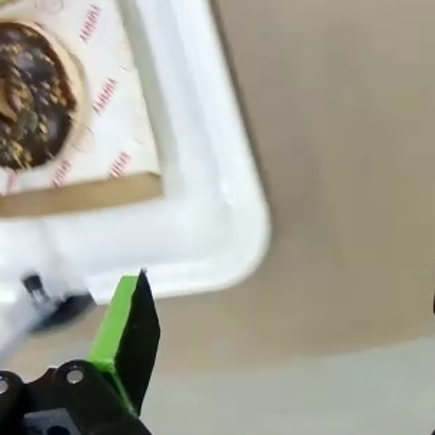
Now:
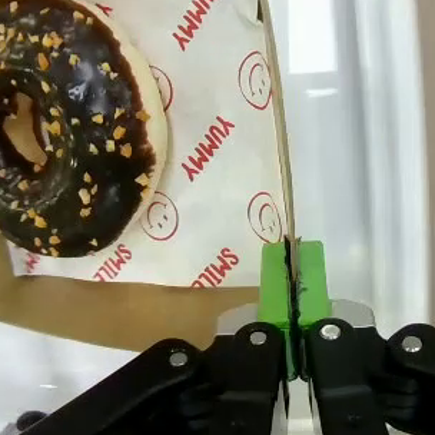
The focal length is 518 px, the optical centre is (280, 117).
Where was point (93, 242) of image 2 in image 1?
[48, 153]
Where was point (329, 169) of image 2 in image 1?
[177, 87]
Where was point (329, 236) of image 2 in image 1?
[186, 131]
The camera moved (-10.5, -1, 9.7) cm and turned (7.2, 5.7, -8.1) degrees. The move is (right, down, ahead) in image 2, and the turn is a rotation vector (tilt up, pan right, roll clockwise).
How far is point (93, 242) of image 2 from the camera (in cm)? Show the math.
Same point in image 1: (48, 153)
Lens distortion: too large to triangulate
Depth ≈ 17.4 cm
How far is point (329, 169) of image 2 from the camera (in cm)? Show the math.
Same point in image 1: (177, 87)
Lens distortion: small
With the camera's turn undone = (177, 87) rotated by (-7.2, -5.7, 8.1) degrees = (123, 134)
Shift in x = 123 − 329 = -206 px
Pixels from centre = 123 − 280 = -157 px
Depth = (focal length × move right − pixels from centre × move ahead) ÷ shift = (518 × (-10.5) − (-157) × 9.7) ÷ (-206) = (-5439 − (-1522.9)) ÷ (-206) = -3916.1 ÷ (-206) = 19.0 cm
